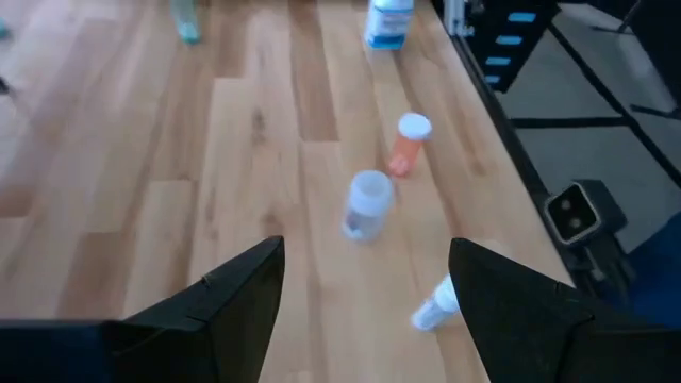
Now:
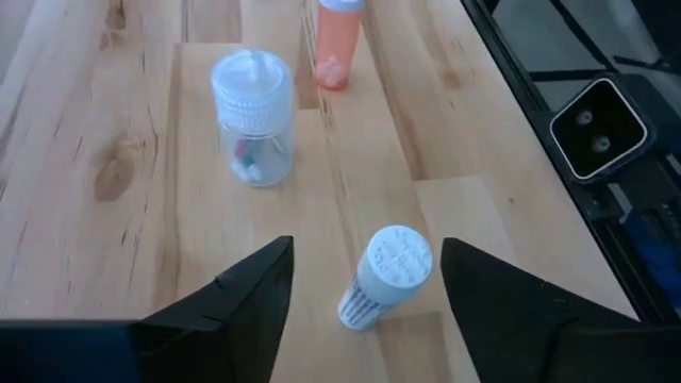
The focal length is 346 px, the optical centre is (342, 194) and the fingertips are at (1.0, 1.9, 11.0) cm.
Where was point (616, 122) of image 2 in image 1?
[583, 211]
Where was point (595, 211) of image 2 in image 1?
[574, 265]
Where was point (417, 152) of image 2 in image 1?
[456, 223]
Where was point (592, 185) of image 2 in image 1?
[573, 248]
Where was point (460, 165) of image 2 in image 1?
[484, 232]
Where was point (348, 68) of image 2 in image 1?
[412, 163]
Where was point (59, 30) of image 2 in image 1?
[226, 133]
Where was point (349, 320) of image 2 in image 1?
[420, 325]
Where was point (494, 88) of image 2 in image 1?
[508, 176]
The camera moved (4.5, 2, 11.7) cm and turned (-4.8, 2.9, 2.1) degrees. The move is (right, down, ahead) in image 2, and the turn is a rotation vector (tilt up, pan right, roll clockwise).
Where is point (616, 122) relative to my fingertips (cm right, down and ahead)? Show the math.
In image 1: (583, 211)
Lens distortion: small
With the camera's turn undone = (583, 211) rotated by (4.8, -2.9, -2.1) degrees = (558, 174)
Parallax in x = 558 − 616 = -58 px
Pixels from centre = 558 − 342 = 216 px
Depth = (focal length × move right − pixels from centre × move ahead) / parallax = (346 × 4.5 − 216 × 11.7) / (-58) = (1557 − 2527.2) / (-58) = -970.2 / (-58) = 16.7 cm
Right of the camera ≈ 13.4 cm
Down from the camera ≈ -3.5 cm
From the fingertips = (right, down, depth) − fingertips = (13.4, -3.5, 16.7) − (1.0, 1.9, 11.0) = (12.4, -5.4, 5.7) cm
Is that point where the fingertips would close? no
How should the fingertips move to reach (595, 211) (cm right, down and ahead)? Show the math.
In image 1: (574, 265)
Lens distortion: small
With the camera's turn undone = (574, 265) rotated by (4.8, -2.9, -2.1) degrees = (549, 226)
Parallax in x = 549 − 595 = -46 px
Pixels from centre = 549 − 342 = 207 px
Depth = (focal length × move right − pixels from centre × move ahead) / parallax = (346 × 4.5 − 207 × 11.7) / (-46) = (1557 − 2421.9) / (-46) = -864.9 / (-46) = 18.8 cm
Right of the camera ≈ 14.0 cm
Down from the camera ≈ 0.9 cm
From the fingertips = (right, down, depth) − fingertips = (14.0, 0.9, 18.8) − (1.0, 1.9, 11.0) = (13.0, -1.0, 7.8) cm
Is that point where the fingertips would close? no
